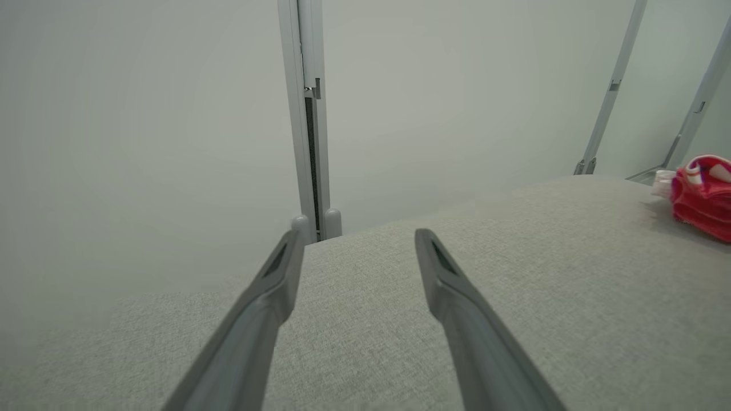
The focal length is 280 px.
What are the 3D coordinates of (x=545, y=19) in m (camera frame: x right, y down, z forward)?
(0.445, -0.494, 0.671)

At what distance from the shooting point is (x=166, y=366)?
165 mm

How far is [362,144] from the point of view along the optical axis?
1.955 ft

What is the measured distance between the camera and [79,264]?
0.441m

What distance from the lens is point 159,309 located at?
0.214 meters

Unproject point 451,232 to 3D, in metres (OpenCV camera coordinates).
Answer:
(0.094, 0.017, 0.310)

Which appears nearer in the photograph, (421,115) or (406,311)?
(406,311)

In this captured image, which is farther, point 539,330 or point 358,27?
point 358,27

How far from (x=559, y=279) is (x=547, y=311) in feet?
0.152

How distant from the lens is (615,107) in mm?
954

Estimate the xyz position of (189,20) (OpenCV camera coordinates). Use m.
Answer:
(-0.253, -0.281, 0.383)

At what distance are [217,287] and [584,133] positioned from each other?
1.216 m

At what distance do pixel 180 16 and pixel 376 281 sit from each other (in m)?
0.455

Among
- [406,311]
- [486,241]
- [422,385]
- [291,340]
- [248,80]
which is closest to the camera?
[422,385]

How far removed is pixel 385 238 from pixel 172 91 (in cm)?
39.3

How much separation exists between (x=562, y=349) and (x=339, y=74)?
0.517 m

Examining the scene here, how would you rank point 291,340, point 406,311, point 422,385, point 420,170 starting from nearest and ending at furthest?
point 422,385
point 291,340
point 406,311
point 420,170

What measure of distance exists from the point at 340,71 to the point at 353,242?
0.365m

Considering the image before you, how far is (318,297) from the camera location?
0.219 metres

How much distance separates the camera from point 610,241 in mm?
287

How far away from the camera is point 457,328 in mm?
74

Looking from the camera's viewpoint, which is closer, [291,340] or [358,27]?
[291,340]

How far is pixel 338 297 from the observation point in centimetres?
21.8
